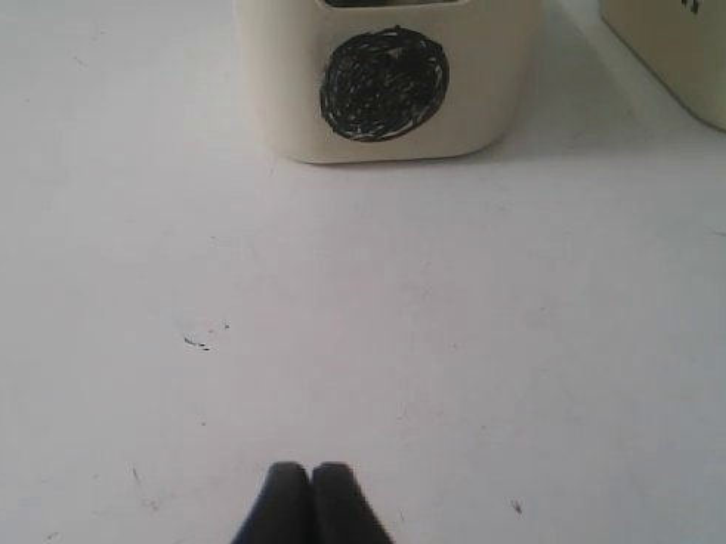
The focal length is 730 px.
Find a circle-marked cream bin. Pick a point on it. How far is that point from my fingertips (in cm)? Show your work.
Where the fingertips would meet: at (309, 515), depth ≈ 12.0 cm
Circle-marked cream bin: at (392, 82), depth ≈ 38.3 cm
Forward = object depth - fingertip depth = 38.3 - 12.0 = 26.3 cm
Right of the fingertips ≈ 4.7 cm
Down from the fingertips ≈ -15.8 cm
Straight-line distance = sqrt(forward^2 + right^2 + down^2) = sqrt(26.3^2 + 4.7^2 + (-15.8)^2) = 31.0 cm
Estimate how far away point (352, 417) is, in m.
0.289
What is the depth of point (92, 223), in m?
0.396
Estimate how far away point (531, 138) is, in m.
0.442
